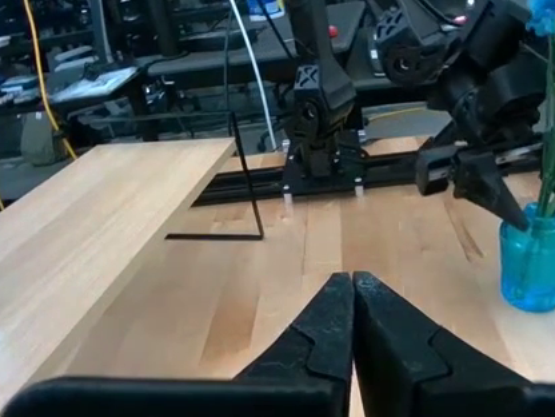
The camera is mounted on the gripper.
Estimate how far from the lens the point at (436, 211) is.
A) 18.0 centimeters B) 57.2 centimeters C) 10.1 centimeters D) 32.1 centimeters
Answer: B
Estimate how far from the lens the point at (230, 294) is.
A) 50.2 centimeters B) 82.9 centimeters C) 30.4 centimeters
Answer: A
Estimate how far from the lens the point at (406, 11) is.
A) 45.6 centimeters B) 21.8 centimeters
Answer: A
